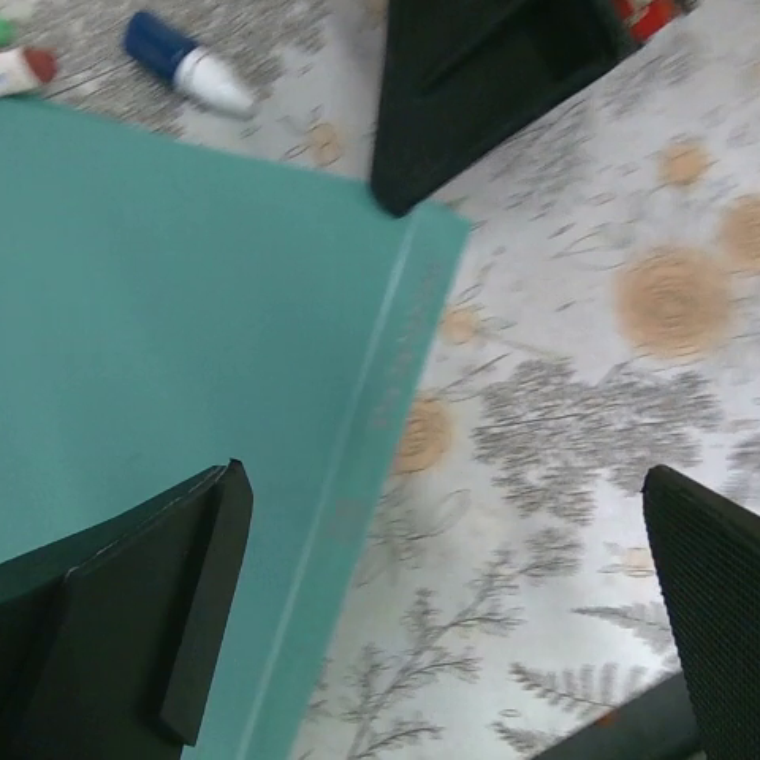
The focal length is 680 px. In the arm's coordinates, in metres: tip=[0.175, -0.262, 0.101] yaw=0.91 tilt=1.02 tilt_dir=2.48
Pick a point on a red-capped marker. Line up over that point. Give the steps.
Red-capped marker: at (13, 72)
Where the gripper would land: (448, 479)
Offset right in the picture ≈ -0.165 m
Offset up in the picture ≈ 0.152 m
Picture right, in the arm's axes = (cos(yaw), sin(yaw)) = (cos(0.91), sin(0.91)) = (0.614, 0.790)
Picture up, in the arm's axes = (-sin(yaw), cos(yaw)) = (-0.790, 0.614)
Move = offset right × picture right + offset up × picture up = -0.165 × (0.614, 0.790) + 0.152 × (-0.790, 0.614) = (-0.221, -0.037) m
New position = tip + move = (0.175, -0.262) + (-0.221, -0.037) = (-0.046, -0.299) m
Length of the move = √((-0.221)² + (-0.037)²) = 0.224 m
Lined up before the move (within 0.02 m)? 0.224 ≥ 0.02, so no
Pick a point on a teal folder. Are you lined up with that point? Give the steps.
Teal folder: at (97, 307)
Where the gripper would land: (448, 479)
Offset right in the picture ≈ -0.126 m
Offset up in the picture ≈ 0.061 m
Picture right, in the arm's axes = (cos(yaw), sin(yaw)) = (cos(0.91), sin(0.91)) = (0.614, 0.790)
Picture up, in the arm's axes = (-sin(yaw), cos(yaw)) = (-0.790, 0.614)
Move = offset right × picture right + offset up × picture up = -0.126 × (0.614, 0.790) + 0.061 × (-0.790, 0.614) = (-0.126, -0.062) m
New position = tip + move = (0.175, -0.262) + (-0.126, -0.062) = (0.049, -0.324) m
Length of the move = √((-0.126)² + (-0.062)²) = 0.140 m
Lined up (within 0.02 m)? 0.140 ≥ 0.02, so no
